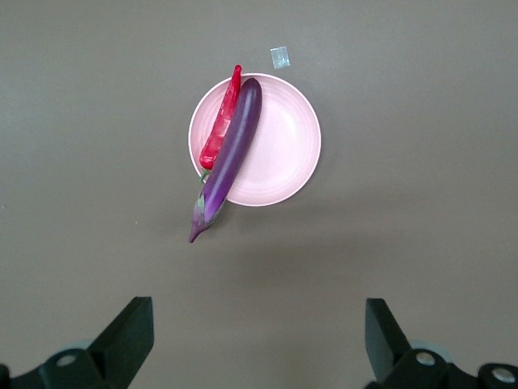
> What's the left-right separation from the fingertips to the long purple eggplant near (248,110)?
Looks like 4.0 centimeters to the left.
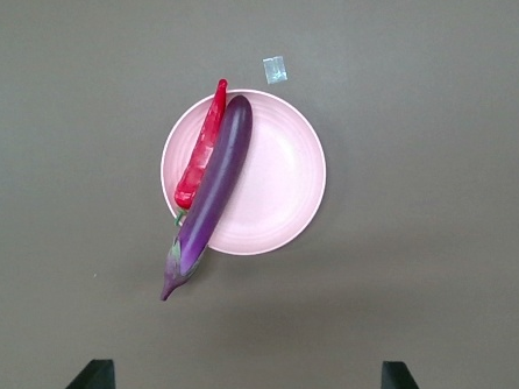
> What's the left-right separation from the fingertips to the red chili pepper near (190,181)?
Looks like 9.4 centimeters to the left.
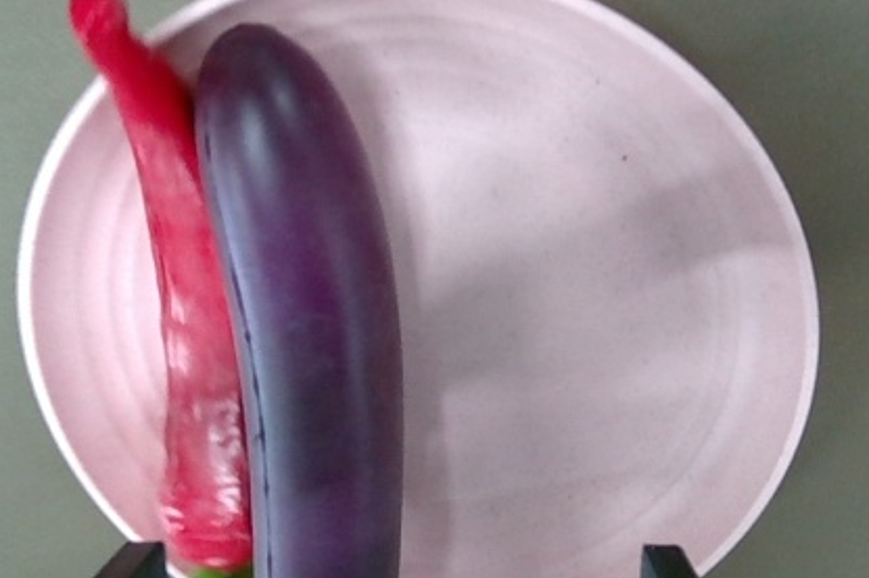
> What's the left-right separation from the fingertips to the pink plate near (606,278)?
Looks like 4.8 centimeters to the right.
